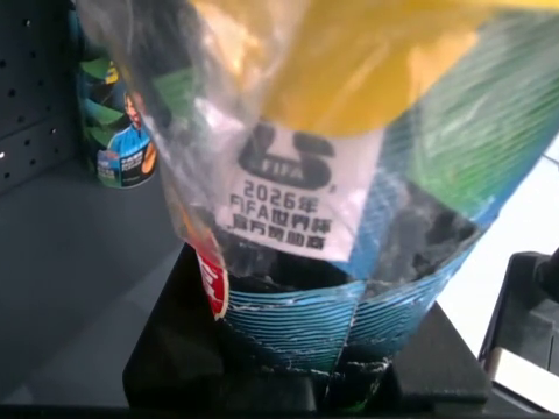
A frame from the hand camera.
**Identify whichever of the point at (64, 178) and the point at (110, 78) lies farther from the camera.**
The point at (64, 178)

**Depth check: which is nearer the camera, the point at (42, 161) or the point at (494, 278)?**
The point at (42, 161)

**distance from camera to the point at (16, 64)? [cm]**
27.6cm

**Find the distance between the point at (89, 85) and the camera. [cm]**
28.5cm

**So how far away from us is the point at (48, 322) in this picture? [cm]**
26.9cm

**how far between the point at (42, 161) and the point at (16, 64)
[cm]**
9.9cm

